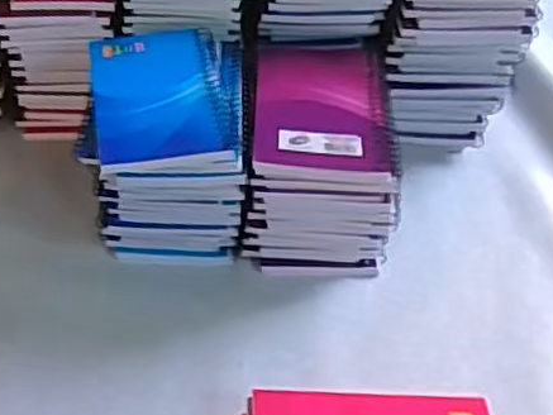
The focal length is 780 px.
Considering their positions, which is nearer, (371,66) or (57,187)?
(371,66)

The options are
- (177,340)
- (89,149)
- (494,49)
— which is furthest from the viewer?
(494,49)

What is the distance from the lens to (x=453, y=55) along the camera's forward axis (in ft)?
1.986

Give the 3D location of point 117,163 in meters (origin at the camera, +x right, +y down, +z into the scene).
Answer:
(-0.096, -0.026, 0.461)

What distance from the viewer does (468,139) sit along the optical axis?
0.665 meters

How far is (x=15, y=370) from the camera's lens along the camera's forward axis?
491mm

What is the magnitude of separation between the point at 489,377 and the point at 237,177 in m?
0.195

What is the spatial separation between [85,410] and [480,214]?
32.5 centimetres

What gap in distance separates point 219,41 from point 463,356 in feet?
0.881

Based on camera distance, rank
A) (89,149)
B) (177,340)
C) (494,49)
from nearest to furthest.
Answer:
(89,149)
(177,340)
(494,49)

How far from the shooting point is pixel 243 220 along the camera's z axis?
0.530 m

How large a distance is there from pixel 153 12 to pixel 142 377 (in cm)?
26.5

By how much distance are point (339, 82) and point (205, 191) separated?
0.122m

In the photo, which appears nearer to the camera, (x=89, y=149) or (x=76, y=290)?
(x=89, y=149)

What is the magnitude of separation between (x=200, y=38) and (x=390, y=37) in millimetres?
144

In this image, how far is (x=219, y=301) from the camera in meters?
0.542

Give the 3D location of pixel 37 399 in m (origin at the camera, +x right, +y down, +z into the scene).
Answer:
(-0.148, 0.118, 0.478)

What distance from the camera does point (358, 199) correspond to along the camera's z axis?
1.710 ft

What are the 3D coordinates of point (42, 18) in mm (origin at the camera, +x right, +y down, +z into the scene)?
(-181, -146, 575)

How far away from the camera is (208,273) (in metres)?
0.558

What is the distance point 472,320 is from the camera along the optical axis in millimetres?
550

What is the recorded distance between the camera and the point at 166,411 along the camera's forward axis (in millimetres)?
482
